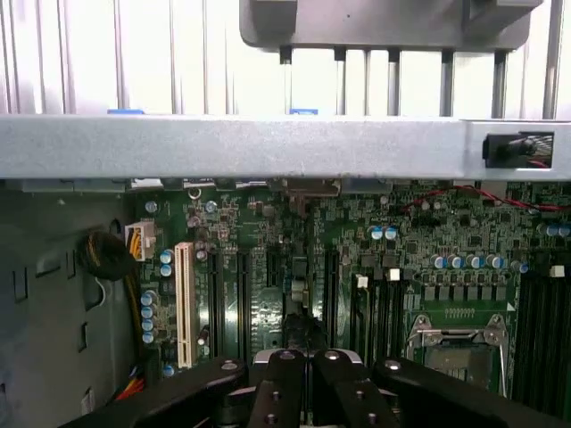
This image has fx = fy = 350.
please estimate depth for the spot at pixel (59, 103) 25.2 cm.
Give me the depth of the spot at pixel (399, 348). 25.3 cm.
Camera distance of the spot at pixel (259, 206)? 24.3 cm.
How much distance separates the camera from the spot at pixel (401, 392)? 9.4 cm.
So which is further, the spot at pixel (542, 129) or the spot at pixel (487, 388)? The spot at pixel (487, 388).
